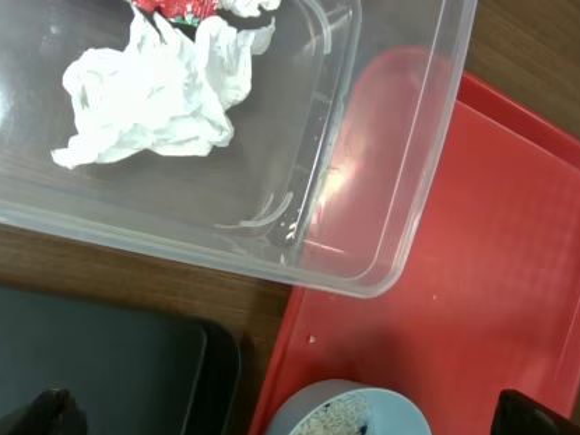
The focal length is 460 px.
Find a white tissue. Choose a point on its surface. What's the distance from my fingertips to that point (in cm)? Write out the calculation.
Where the fingertips would meet: at (285, 414), depth ≈ 9.5 cm
White tissue: at (153, 91), depth ≈ 21.4 cm
Ahead = object depth − fingertip depth = 21.4 − 9.5 = 11.9 cm
Right of the fingertips ≈ -6.4 cm
Down from the fingertips ≈ -11.0 cm
Total distance = √(ahead² + right² + down²) = √(11.9² + (-6.4)² + (-11.0)²) = 17.4 cm
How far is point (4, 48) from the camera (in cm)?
22.0
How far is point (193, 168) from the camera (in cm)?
26.2
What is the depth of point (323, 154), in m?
0.290
